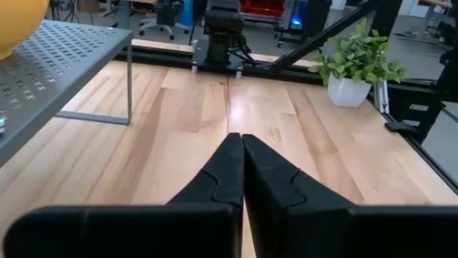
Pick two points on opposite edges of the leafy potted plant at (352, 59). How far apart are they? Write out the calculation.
True size: about 12.0 cm
Edge pixels: (339, 37), (369, 89)
Apparent size = sqrt((369 - 339)^2 + (89 - 37)^2) = 60 px
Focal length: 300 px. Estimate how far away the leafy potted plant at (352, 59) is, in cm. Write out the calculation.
Depth = focal length * true size / apparent size = 300 * 12.0 / 60 = 60.0 cm
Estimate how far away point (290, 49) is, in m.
3.898
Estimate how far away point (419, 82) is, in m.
0.777
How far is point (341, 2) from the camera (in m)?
4.183
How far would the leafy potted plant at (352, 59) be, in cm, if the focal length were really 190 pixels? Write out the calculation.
Depth = focal length * true size / apparent size = 190 * 12.0 / 60 = 38.0 cm
